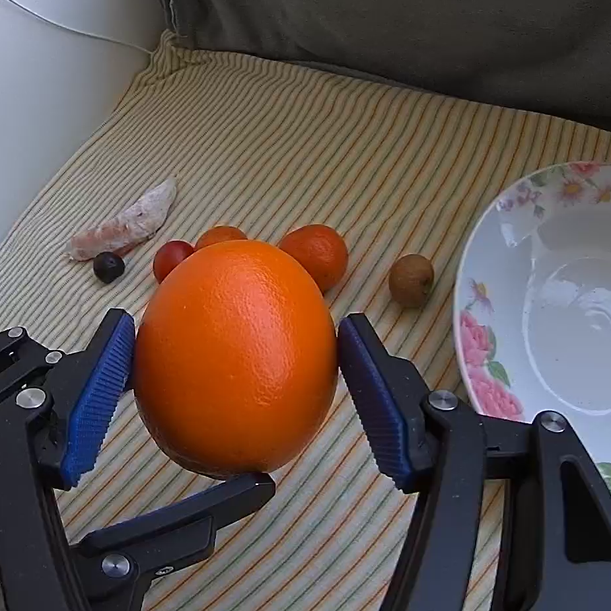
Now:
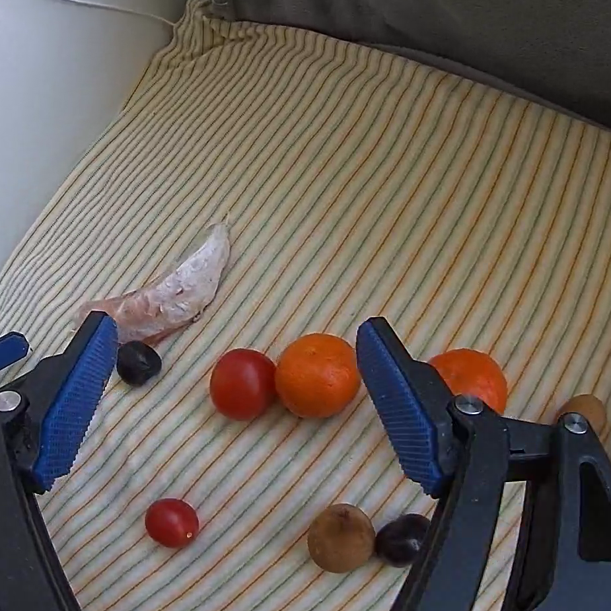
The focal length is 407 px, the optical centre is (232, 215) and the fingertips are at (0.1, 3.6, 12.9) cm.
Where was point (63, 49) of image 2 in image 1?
[70, 66]
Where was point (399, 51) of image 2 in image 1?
[306, 64]
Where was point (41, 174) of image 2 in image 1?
[48, 157]
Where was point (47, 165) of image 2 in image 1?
[53, 151]
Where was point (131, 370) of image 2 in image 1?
[104, 271]
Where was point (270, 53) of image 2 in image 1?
[218, 71]
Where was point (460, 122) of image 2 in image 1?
[338, 103]
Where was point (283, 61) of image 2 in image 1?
[225, 76]
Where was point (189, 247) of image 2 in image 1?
[150, 194]
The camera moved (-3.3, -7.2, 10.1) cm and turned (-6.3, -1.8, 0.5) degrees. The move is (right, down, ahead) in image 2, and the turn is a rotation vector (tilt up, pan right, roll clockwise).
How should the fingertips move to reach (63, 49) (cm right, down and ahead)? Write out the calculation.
In image 1: (70, 66)
Lens distortion: significant, but it mostly cancels in the depth
With the camera's turn undone = (70, 66) rotated by (6.3, 1.8, -0.5) degrees = (76, 17)
Parallax in y = 17 - 49 = -32 px
Pixels from centre = 17 - 215 = -198 px
Depth = (focal length * move down - pixels from centre * move ahead) / parallax = (407 * (-7.2) - (-198) * 10.1) / (-32) = (-2930.4 - (-1999.8)) / (-32) = -930.6 / (-32) = 29.1 cm
Right of the camera ~ -13.8 cm
Down from the camera ~ -13.5 cm
From the fingertips = (right, down, depth) - fingertips = (-13.8, -13.5, 29.1) - (0.1, 3.6, 12.9) = (-13.9, -17.1, 16.2) cm
If I closed now, would that point be between the fingertips? no
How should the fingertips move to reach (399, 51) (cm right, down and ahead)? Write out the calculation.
In image 1: (306, 64)
Lens distortion: too large to triangulate
Depth ~ 24.3 cm
Right of the camera ~ 11.3 cm
Down from the camera ~ -11.1 cm
From the fingertips = (right, down, depth) - fingertips = (11.3, -11.1, 24.3) - (0.1, 3.6, 12.9) = (11.2, -14.7, 11.4) cm
If I closed now, would that point be between the fingertips? no
